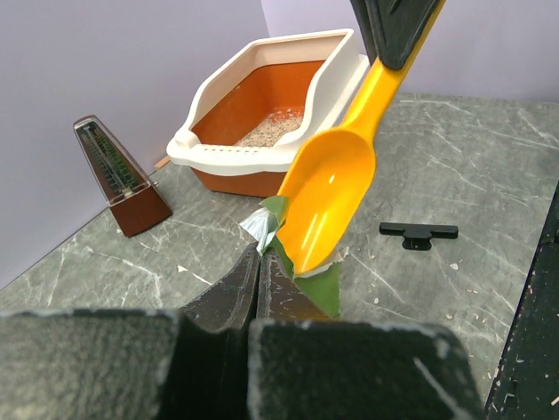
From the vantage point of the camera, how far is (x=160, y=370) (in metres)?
0.03

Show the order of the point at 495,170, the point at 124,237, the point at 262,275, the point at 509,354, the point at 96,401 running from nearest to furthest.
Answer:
the point at 96,401 → the point at 262,275 → the point at 509,354 → the point at 495,170 → the point at 124,237

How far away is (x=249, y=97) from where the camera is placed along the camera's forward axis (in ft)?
2.56

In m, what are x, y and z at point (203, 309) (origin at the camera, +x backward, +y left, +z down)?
(-0.080, 0.018, 0.023)

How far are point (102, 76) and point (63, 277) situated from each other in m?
0.38

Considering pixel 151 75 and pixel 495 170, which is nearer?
pixel 495 170

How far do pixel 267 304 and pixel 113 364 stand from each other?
5.6 centimetres

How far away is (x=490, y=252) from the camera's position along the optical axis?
0.43m

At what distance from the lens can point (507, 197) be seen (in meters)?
0.48

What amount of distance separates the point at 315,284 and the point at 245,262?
0.12m

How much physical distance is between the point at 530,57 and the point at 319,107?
42.8 centimetres

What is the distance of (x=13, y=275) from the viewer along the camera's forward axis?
62.9 centimetres

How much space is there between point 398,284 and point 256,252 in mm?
340

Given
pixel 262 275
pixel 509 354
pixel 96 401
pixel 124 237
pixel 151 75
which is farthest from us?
pixel 151 75

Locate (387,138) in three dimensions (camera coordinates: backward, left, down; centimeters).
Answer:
(-66.0, -20.6, -13.6)

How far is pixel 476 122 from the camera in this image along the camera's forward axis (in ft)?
2.06

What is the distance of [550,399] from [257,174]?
43.9cm

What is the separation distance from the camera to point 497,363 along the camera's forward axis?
13.22 inches

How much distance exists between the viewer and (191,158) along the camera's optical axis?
0.56 metres

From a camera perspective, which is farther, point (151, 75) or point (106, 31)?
point (151, 75)

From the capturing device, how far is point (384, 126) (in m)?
0.69

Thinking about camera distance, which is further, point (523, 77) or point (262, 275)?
point (523, 77)

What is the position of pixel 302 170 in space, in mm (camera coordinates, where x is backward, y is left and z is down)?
(-254, -17, -29)
